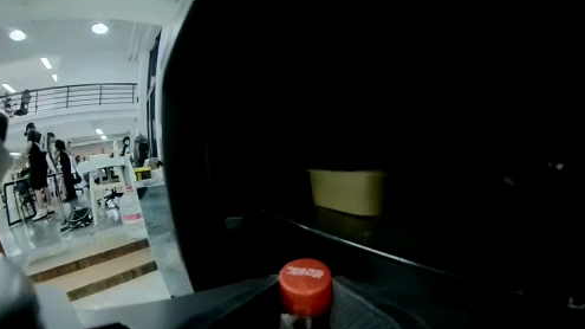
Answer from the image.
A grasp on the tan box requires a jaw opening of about 1.8 inches.
